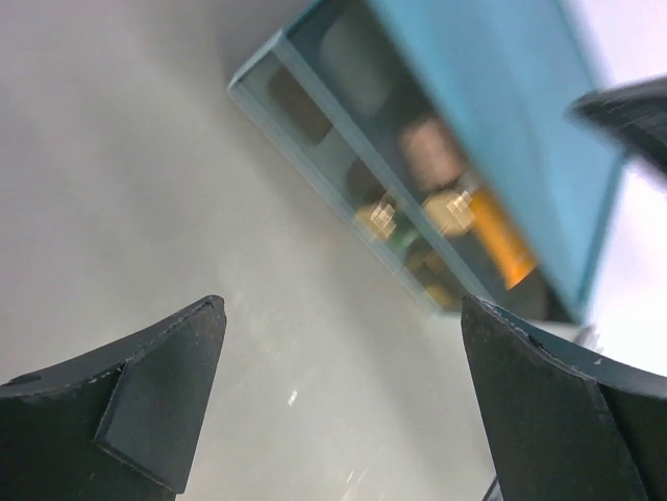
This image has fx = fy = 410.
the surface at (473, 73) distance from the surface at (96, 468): 0.282 m
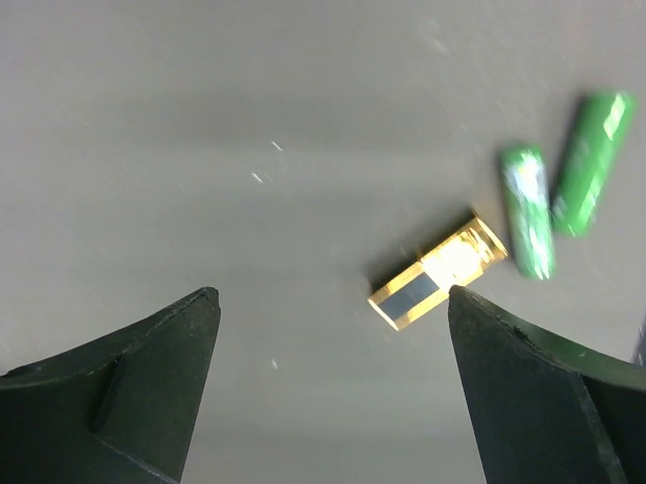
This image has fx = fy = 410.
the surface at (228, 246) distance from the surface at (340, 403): 0.137 m
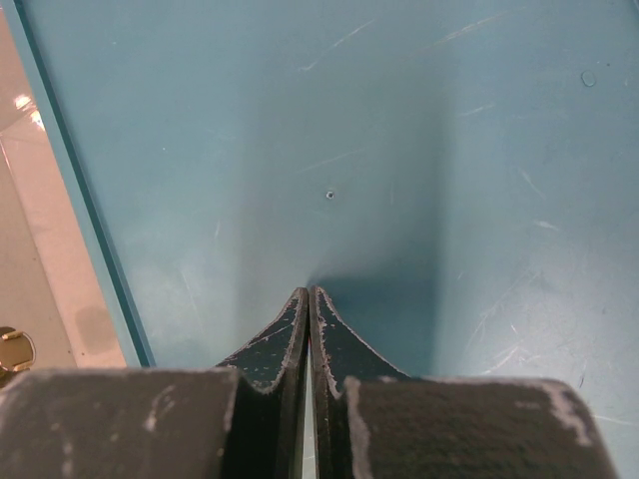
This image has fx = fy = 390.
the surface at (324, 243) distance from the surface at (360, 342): 0.063 m
